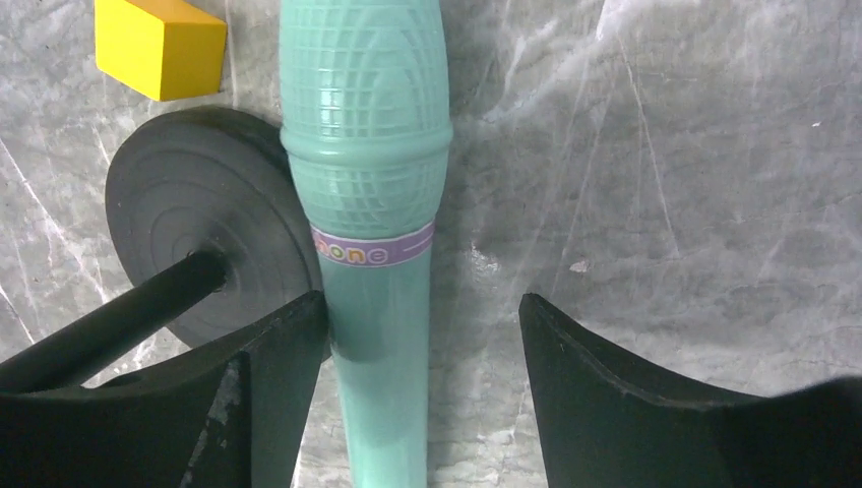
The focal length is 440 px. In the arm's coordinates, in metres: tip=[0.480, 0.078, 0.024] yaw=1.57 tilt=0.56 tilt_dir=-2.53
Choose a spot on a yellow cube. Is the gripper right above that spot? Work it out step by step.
Yellow cube: at (160, 38)
Going straight down, the gripper lands at: (421, 297)
Offset right in the image ≈ -0.075 m
Offset up in the image ≈ 0.080 m
Image right, in the arm's axes = (cos(yaw), sin(yaw)) = (cos(1.57), sin(1.57)) = (0.001, 1.000)
Image up, in the arm's axes = (-sin(yaw), cos(yaw)) = (-1.000, 0.001)
Move = offset right × image right + offset up × image up = -0.075 × (0.001, 1.000) + 0.080 × (-1.000, 0.001) = (-0.080, -0.075) m
Goal = tip + move = (0.480, 0.078) + (-0.080, -0.075) = (0.400, 0.003) m
Distance to move = √((-0.080)² + (-0.075)²) = 0.110 m
Lined up (within 0.02 m)? 0.110 ≥ 0.02, so no
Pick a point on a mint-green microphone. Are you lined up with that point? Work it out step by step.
Mint-green microphone: at (366, 131)
Going straight down, the gripper lands at: (421, 297)
Offset right in the image ≈ -0.001 m
Offset up in the image ≈ 0.060 m
Image right, in the arm's axes = (cos(yaw), sin(yaw)) = (cos(1.57), sin(1.57)) = (0.001, 1.000)
Image up, in the arm's axes = (-sin(yaw), cos(yaw)) = (-1.000, 0.001)
Move = offset right × image right + offset up × image up = -0.001 × (0.001, 1.000) + 0.060 × (-1.000, 0.001) = (-0.060, -0.001) m
Goal = tip + move = (0.480, 0.078) + (-0.060, -0.001) = (0.420, 0.077) m
Distance to move = √((-0.060)² + (-0.001)²) = 0.060 m
Lined up (within 0.02 m)? 0.060 ≥ 0.02, so no
